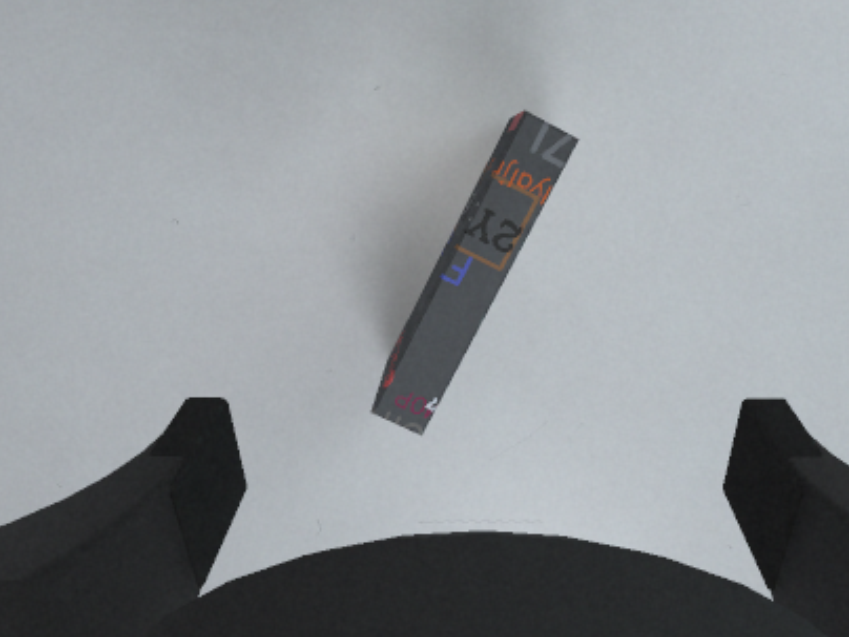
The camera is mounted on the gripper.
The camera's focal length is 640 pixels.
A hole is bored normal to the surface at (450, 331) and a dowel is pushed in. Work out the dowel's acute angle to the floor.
90 degrees

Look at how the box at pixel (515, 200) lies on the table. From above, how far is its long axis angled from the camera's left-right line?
64 degrees

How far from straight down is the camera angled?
15 degrees

